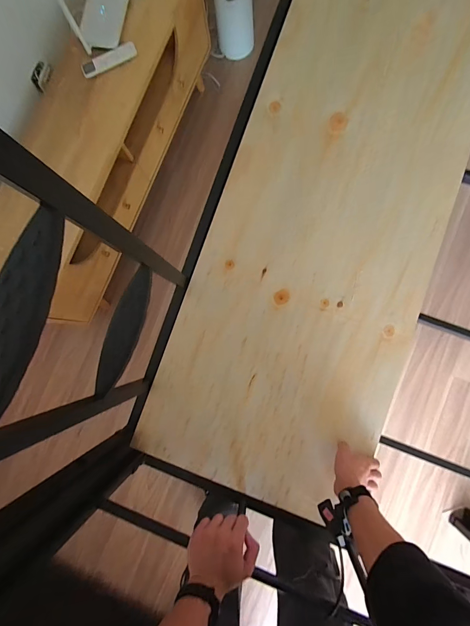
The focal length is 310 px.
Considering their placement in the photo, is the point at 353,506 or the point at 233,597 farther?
the point at 233,597

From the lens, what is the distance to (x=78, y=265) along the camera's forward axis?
0.948 metres

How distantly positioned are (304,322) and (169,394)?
38.5 cm

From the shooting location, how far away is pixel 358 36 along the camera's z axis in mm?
838

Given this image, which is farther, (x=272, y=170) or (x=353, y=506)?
(x=272, y=170)

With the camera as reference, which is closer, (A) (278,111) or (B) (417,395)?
(A) (278,111)

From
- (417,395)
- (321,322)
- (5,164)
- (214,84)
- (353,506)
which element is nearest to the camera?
(5,164)

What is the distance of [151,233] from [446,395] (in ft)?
4.393

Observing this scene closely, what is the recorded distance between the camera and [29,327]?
0.980 ft

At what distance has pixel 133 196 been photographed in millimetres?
1071

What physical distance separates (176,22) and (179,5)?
0.137 feet

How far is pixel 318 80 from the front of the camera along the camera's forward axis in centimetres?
81.5

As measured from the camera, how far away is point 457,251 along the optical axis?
1.221 metres

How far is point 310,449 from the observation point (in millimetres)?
742

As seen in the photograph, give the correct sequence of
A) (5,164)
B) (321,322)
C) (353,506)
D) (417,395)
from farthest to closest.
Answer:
(417,395) → (321,322) → (353,506) → (5,164)

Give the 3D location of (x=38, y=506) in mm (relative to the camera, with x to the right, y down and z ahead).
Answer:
(-292, 288, 459)

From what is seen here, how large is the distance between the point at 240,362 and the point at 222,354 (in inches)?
1.98

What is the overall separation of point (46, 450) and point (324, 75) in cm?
165.7

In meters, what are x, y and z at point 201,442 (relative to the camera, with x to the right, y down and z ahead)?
(-0.082, 0.322, 0.765)

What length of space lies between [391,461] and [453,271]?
0.776 metres

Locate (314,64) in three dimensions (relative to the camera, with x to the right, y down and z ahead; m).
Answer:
(0.212, -0.663, 0.821)

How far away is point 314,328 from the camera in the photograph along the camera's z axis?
2.531 ft

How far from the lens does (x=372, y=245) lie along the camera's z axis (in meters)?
0.788
